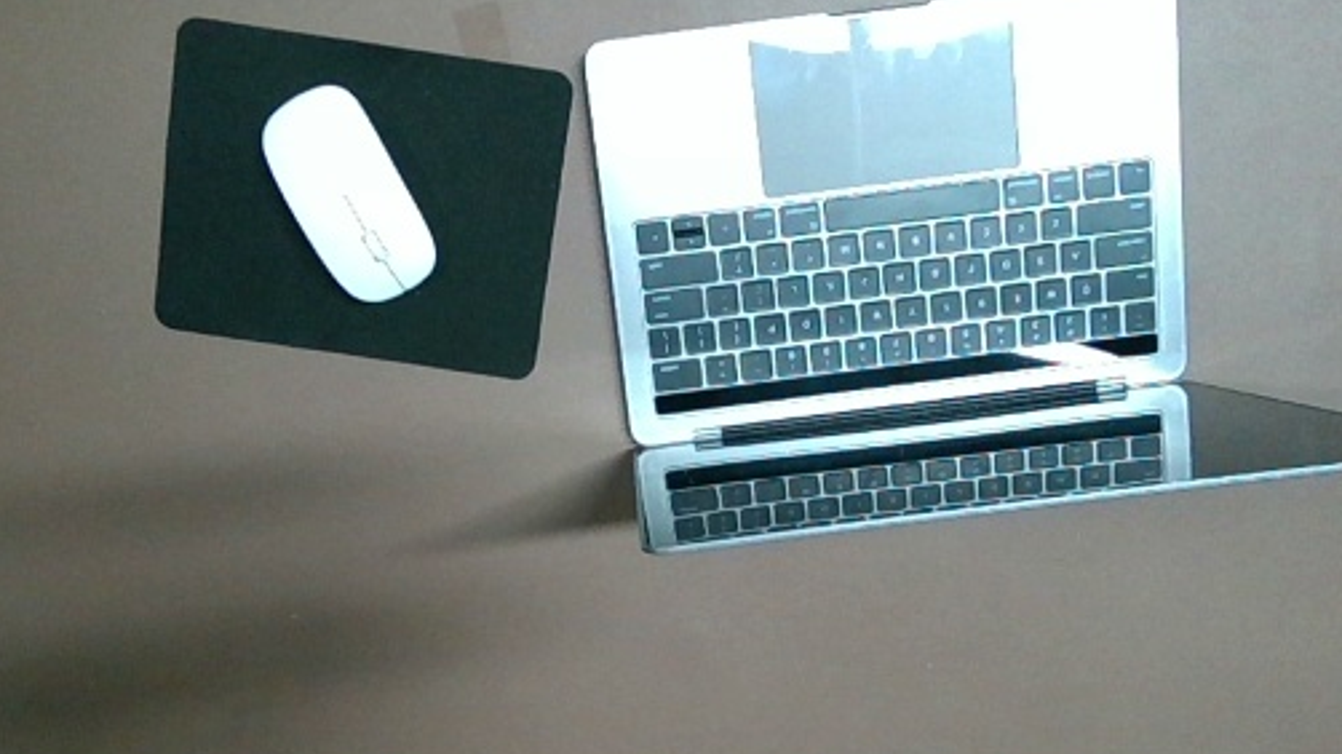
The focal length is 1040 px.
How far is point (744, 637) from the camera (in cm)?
58.7
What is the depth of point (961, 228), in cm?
54.2
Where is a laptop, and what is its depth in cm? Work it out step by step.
Pixel: (899, 217)
Opposite edges: (607, 257), (1181, 188)
Apparent size = sqrt((1181 - 607)^2 + (257 - 188)^2) = 578 px
Actual size ≈ 30.3 cm
Distance = focal length * actual size / apparent size = 1040 * 30.3 / 578 = 54.5 cm
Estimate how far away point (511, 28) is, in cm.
53.0
